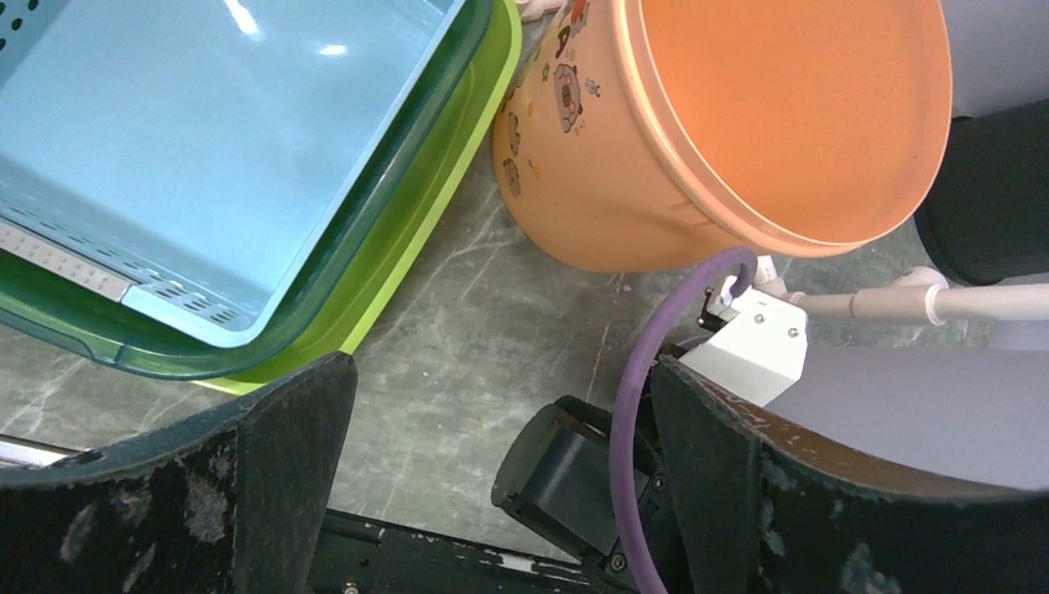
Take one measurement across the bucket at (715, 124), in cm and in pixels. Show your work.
Physical span ~ 29.9 cm
Edge pixels: (494, 136), (945, 136)
Span in pixels = 945 - 494 = 451 px
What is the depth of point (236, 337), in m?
0.286
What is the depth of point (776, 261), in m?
0.592
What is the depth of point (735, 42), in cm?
42.5
